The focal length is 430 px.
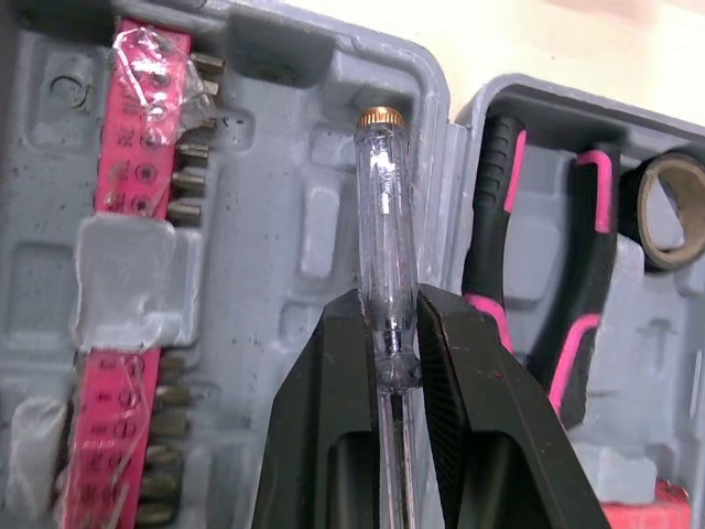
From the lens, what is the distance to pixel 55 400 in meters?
0.102

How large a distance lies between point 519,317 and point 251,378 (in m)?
0.087

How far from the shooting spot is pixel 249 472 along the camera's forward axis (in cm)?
11.7

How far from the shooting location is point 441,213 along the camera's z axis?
4.86 inches

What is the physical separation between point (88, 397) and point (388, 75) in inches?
4.37

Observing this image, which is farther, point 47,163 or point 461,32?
point 461,32

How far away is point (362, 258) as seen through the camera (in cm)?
10.5

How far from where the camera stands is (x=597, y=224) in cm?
14.2

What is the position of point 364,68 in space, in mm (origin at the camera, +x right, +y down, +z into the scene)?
(3, -53, 116)

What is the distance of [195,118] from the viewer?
0.109 metres

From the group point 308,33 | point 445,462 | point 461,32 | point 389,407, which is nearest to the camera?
point 445,462

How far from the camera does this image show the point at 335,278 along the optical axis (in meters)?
0.124

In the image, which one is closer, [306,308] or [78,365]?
[78,365]

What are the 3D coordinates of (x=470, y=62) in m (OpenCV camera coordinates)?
(0.040, -0.069, 0.146)

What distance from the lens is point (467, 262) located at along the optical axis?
0.132m

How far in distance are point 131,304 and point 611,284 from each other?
15.4 centimetres

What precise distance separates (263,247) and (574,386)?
109mm

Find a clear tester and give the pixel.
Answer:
(383, 220)
